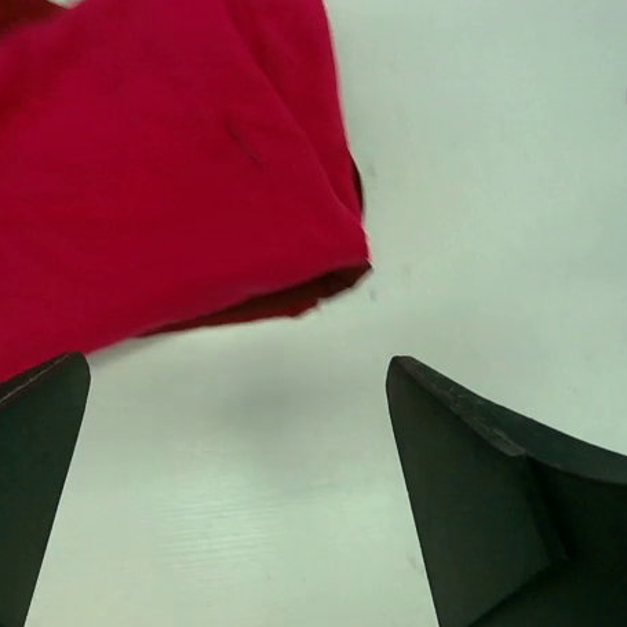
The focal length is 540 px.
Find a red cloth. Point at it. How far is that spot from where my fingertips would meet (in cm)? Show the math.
Where the fingertips would meet: at (236, 366), depth ≈ 14.9 cm
Red cloth: at (131, 171), depth ≈ 30.5 cm
Ahead = object depth − fingertip depth = 30.5 − 14.9 = 15.6 cm
Right of the fingertips ≈ -6.5 cm
Down from the fingertips ≈ -9.3 cm
Total distance = √(ahead² + right² + down²) = √(15.6² + (-6.5)² + (-9.3)²) = 19.3 cm
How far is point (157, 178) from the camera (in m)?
0.303
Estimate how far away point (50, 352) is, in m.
0.302
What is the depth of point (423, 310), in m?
0.374
